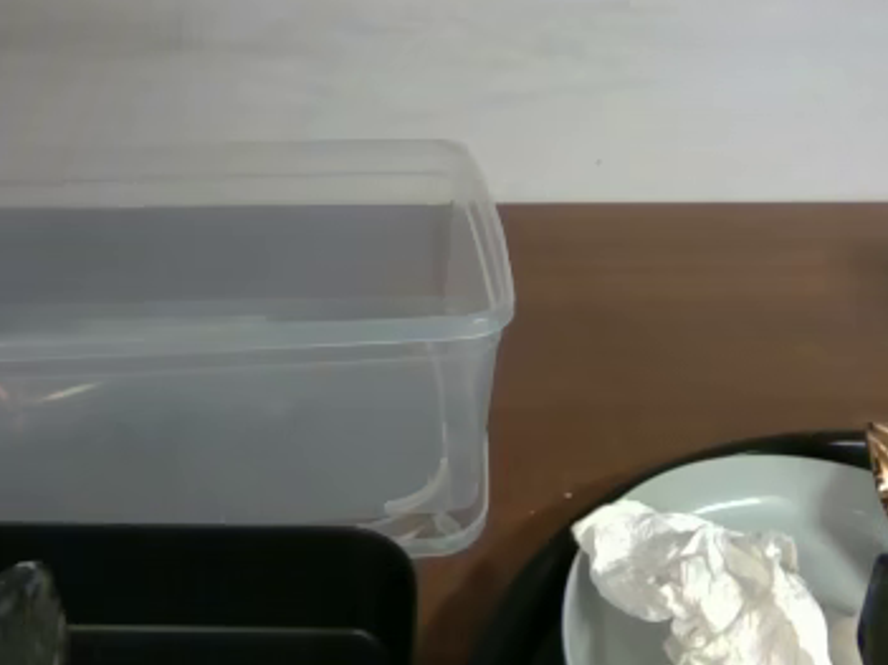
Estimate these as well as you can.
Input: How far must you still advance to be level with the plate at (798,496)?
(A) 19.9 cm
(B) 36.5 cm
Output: A
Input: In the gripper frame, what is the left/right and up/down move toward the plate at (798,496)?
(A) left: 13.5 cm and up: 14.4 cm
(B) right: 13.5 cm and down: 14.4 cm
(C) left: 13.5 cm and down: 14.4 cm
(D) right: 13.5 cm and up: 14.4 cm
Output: B
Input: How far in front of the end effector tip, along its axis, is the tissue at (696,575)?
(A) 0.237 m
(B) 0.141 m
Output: B
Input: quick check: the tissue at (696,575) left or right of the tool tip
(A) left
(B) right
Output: B
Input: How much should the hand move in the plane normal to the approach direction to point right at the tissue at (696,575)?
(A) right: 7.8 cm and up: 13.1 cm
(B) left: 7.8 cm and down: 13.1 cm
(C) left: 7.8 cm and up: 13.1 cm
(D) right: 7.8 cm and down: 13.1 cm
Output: D
